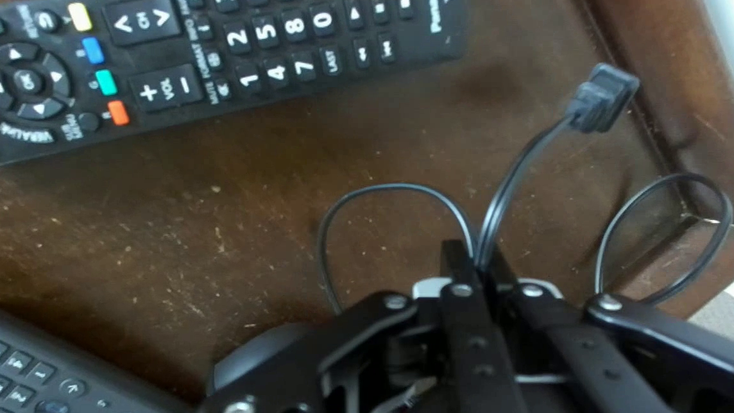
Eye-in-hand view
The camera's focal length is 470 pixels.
The image puts the point at (x=430, y=233) at a depth of 24.2 cm.
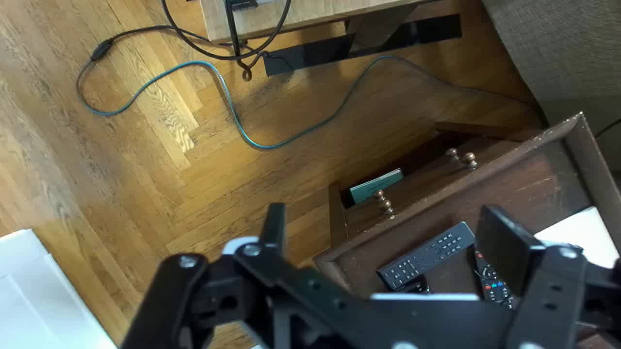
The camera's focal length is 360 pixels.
The image puts the floorboards seen at (x=145, y=184) at a depth of 138.1 cm.
